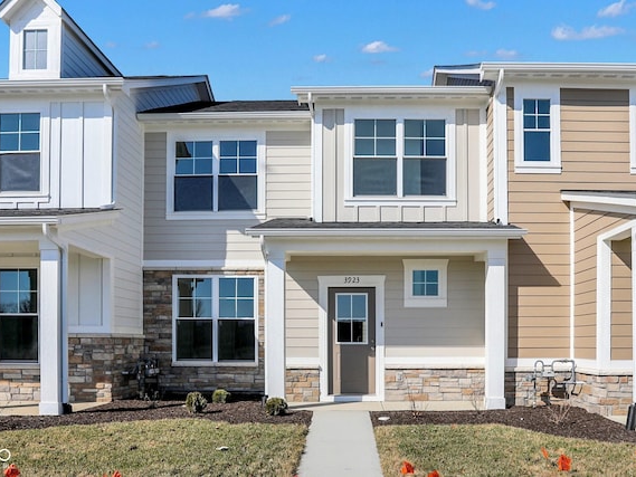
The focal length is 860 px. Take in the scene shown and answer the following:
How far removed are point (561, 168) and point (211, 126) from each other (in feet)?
20.1

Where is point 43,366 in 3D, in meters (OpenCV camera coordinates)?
(-3.84, 1.79, 11.99)

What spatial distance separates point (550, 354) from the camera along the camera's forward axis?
13.2m

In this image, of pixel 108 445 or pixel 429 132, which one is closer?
pixel 108 445

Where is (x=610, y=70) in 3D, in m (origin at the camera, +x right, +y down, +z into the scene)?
(4.52, -2.59, 13.18)

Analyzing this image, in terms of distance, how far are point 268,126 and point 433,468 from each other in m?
8.40

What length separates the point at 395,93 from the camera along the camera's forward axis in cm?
1423

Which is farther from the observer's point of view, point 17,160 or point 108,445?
point 17,160

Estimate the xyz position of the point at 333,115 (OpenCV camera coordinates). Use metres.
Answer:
(0.27, -2.08, 14.51)

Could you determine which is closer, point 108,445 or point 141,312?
point 108,445

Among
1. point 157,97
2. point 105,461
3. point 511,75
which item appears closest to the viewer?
point 105,461

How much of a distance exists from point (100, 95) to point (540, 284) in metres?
7.70

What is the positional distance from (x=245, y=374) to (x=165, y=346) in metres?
1.51

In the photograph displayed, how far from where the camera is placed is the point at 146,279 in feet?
50.6

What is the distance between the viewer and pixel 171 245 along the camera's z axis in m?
15.4

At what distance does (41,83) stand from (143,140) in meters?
2.22

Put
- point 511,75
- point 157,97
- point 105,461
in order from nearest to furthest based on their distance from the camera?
point 105,461
point 511,75
point 157,97

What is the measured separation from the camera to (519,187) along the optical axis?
13.4 m

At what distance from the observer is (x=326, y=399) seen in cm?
1423

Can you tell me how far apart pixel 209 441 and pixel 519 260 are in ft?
19.6

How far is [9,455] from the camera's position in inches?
360

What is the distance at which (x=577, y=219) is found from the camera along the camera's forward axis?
42.8ft

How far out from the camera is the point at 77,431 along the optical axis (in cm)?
1048
